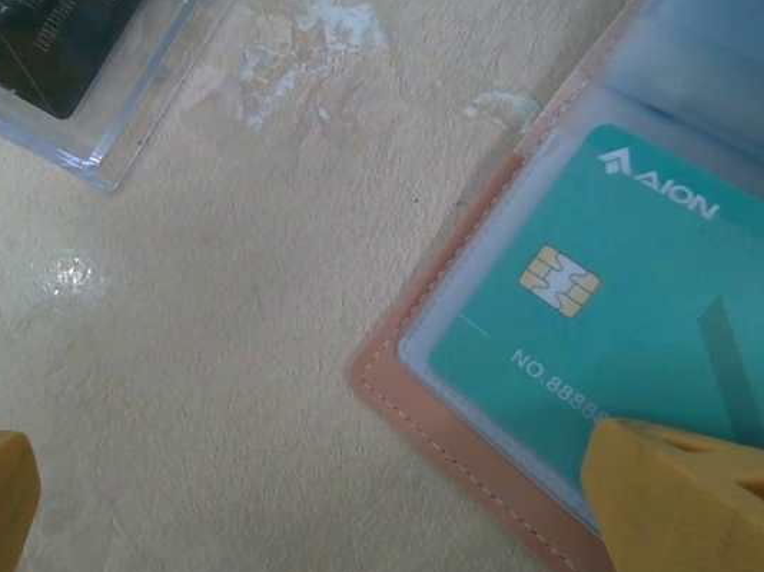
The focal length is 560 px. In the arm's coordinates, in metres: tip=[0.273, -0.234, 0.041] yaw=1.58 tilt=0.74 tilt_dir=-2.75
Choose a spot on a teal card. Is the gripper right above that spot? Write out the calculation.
Teal card: at (620, 306)
Going straight down, the gripper lands at: (345, 433)
Error right in the image ≈ 0.052 m
Error up in the image ≈ 0.025 m
Image right, in the arm's axes = (cos(yaw), sin(yaw)) = (cos(1.58), sin(1.58)) = (-0.009, 1.000)
Image up, in the arm's axes = (-sin(yaw), cos(yaw)) = (-1.000, -0.009)
Move = error right * image right + error up * image up = 0.052 * (-0.009, 1.000) + 0.025 * (-1.000, -0.009) = (-0.025, 0.052) m
Goal = tip + move = (0.273, -0.234) + (-0.025, 0.052) = (0.248, -0.182) m
Length of the move = sqrt((-0.025)^2 + 0.052^2) = 0.058 m
Lined up (within 0.02 m)? 0.058 >= 0.02, so no
